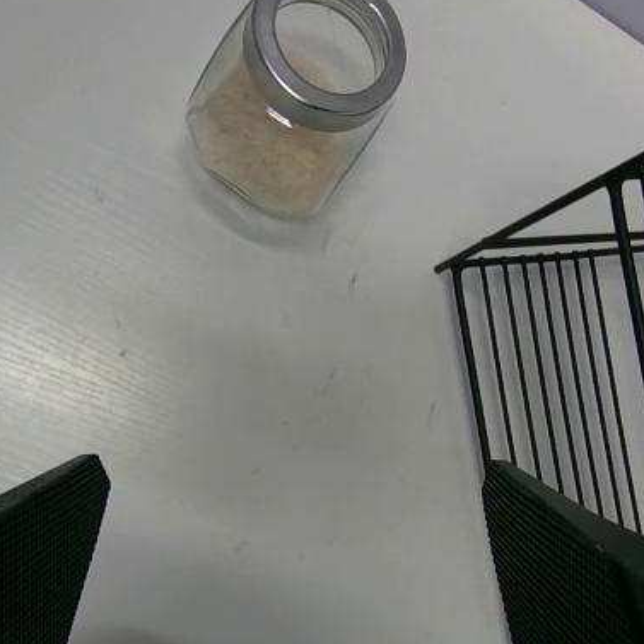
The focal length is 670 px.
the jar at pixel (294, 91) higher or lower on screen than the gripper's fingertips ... higher
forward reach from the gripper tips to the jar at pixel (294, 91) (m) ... 0.178
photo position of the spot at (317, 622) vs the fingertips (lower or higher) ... lower
